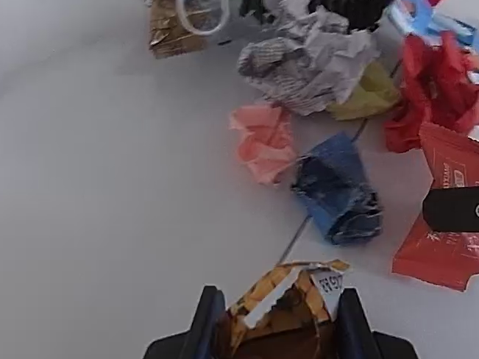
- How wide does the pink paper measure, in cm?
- Approx. 2.6 cm.
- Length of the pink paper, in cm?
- Approx. 3.9 cm.
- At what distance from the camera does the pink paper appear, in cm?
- Approx. 20.2 cm.
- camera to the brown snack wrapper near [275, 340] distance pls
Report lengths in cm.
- Approx. 10.4 cm.
